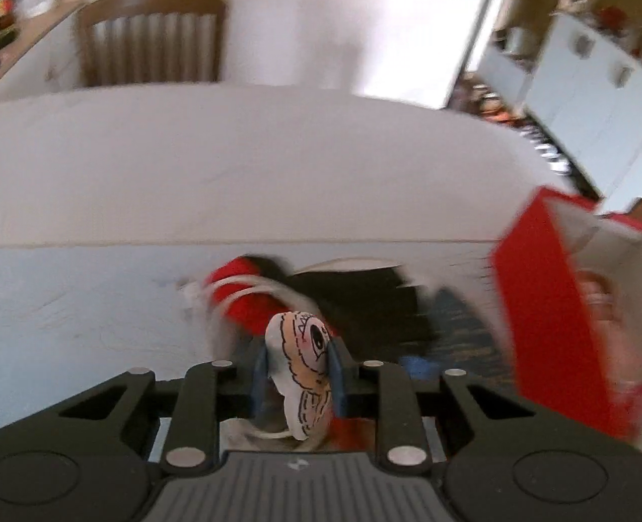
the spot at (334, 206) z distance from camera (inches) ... 15
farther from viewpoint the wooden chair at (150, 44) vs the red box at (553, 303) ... wooden chair
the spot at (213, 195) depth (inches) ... 14
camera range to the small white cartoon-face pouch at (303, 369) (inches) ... 5
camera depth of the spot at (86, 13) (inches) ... 28
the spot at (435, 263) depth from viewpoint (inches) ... 14
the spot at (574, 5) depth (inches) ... 64
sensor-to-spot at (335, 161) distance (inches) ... 17
